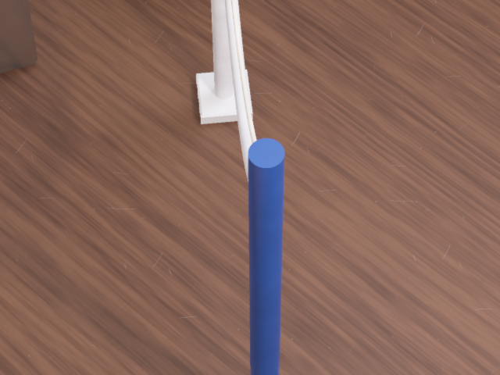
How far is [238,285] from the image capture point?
1.463m

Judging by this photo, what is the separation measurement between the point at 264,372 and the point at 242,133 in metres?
0.196

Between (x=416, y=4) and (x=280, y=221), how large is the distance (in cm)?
65.3

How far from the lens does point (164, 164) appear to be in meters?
1.543

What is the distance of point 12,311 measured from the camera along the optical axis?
1448mm

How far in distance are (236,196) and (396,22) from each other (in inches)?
11.16

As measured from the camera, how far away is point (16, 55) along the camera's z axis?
158.7 centimetres

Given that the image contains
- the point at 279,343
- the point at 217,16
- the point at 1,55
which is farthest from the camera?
the point at 1,55

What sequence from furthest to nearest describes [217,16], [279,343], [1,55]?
[1,55], [217,16], [279,343]

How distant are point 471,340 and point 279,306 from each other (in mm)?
323

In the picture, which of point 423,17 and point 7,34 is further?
point 423,17

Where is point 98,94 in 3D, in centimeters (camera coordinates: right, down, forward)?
(-15.9, -9.7, 159.4)

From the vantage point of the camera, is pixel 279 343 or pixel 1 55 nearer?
pixel 279 343

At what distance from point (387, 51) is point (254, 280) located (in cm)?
55.6

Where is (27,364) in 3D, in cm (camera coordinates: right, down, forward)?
(-20.6, 16.4, 141.7)

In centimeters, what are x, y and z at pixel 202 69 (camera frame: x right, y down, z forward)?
(-5.0, -12.5, 161.2)

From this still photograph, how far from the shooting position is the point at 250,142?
3.971ft

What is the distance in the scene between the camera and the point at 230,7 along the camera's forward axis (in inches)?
49.98

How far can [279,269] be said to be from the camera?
1.121 meters

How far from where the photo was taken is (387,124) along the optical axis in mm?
1570

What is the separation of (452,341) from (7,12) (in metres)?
0.542

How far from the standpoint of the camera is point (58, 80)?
1.604m
